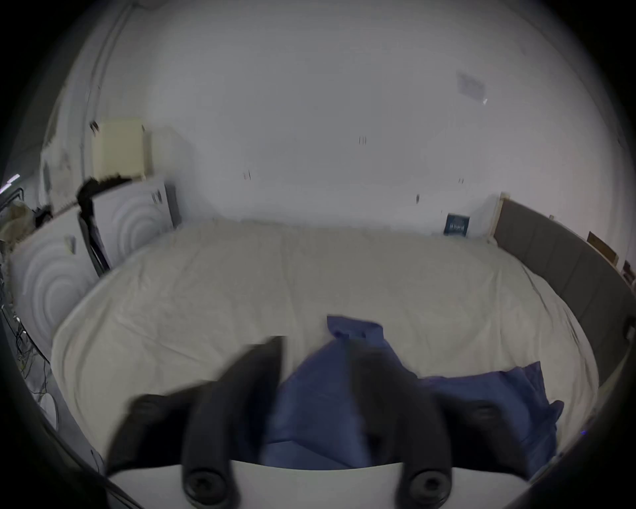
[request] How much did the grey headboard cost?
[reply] Can't tell from the photo.
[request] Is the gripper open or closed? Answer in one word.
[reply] Open
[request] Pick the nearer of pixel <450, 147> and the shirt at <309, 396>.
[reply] shirt at <309, 396>
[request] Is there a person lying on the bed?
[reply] No, nobody is on it.
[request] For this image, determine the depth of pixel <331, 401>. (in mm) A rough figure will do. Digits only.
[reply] 216
